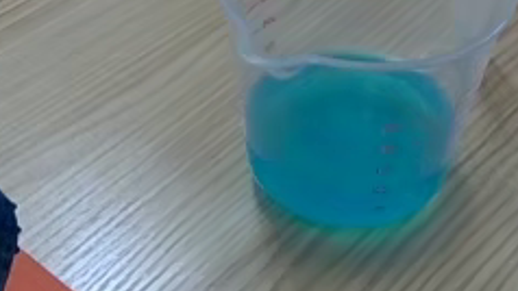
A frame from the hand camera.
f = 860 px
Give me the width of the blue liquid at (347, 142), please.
Somewhere near 0.069 m.
